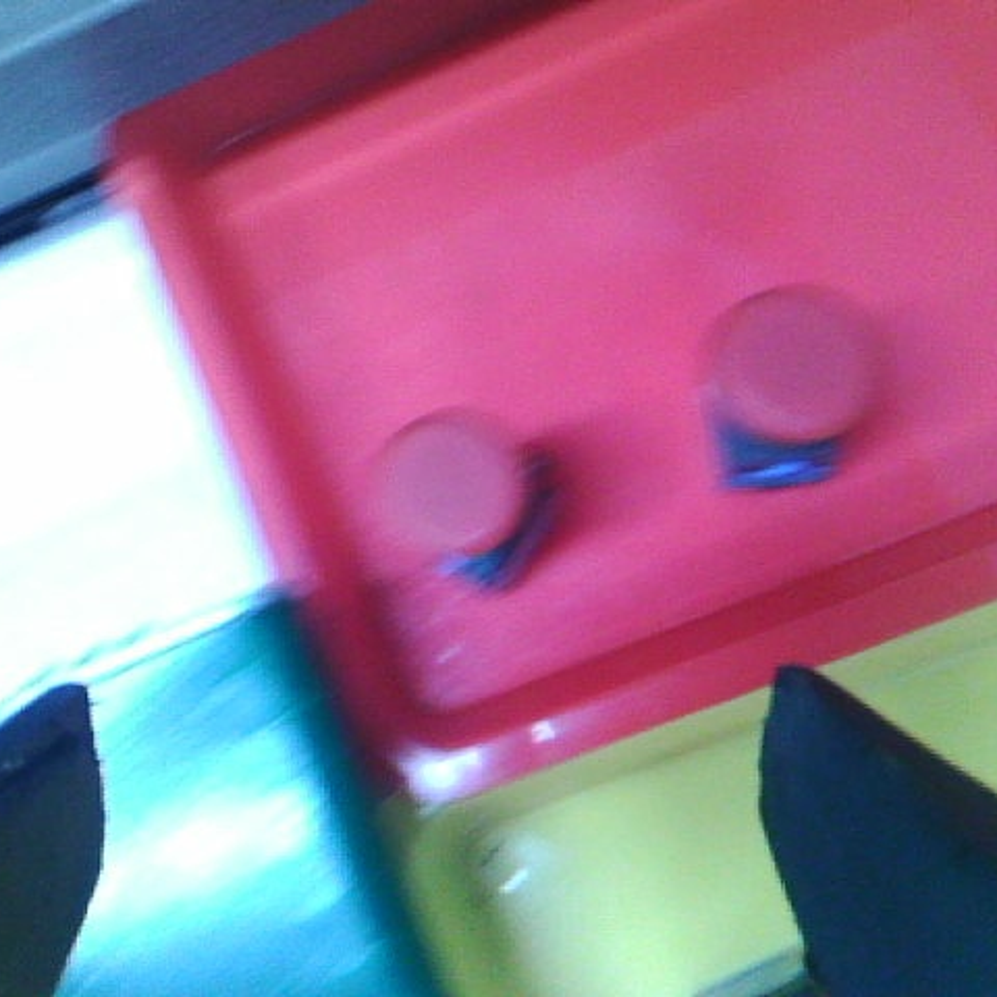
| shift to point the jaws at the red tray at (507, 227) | 2.3 centimetres to the right, then 2.8 centimetres up |
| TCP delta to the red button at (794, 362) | 8.0 centimetres to the right, then 1.2 centimetres up, then 13.2 centimetres forward |
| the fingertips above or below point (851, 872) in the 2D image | above |
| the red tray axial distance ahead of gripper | 25.4 centimetres |
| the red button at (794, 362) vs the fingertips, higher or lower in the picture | higher |
